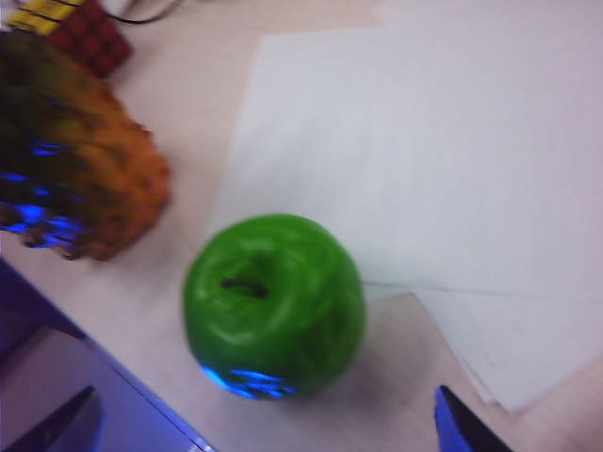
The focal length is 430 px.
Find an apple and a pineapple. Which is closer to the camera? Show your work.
Apple: at (273, 302), depth ~ 16.5 cm
Pineapple: at (85, 180), depth ~ 21.5 cm
Compare the depths: 16.5 < 21.5
Answer: apple
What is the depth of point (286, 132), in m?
0.298
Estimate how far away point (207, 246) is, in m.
0.187
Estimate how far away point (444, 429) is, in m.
0.087
